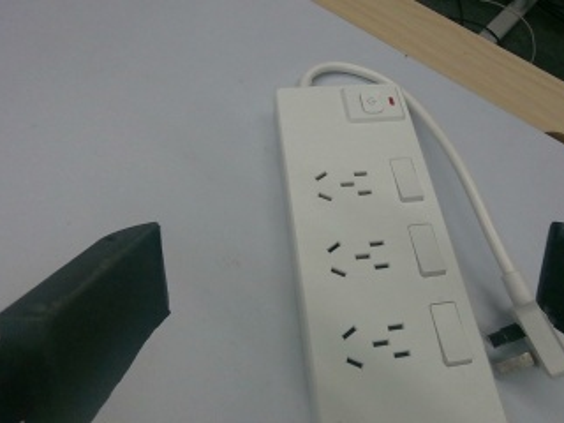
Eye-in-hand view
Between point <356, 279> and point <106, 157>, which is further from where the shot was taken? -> point <106, 157>
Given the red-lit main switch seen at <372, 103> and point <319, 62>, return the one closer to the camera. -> the red-lit main switch seen at <372, 103>
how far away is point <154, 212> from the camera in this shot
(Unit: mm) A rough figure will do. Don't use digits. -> two hundred thirty-six millimetres
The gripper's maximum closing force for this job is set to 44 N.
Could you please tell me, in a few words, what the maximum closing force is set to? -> 44 N
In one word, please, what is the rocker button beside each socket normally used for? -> Switching
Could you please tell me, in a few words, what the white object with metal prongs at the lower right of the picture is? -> An electrical plug
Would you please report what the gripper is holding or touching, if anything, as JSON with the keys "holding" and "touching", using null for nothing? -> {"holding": null, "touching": null}
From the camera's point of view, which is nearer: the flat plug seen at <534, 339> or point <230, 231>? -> the flat plug seen at <534, 339>
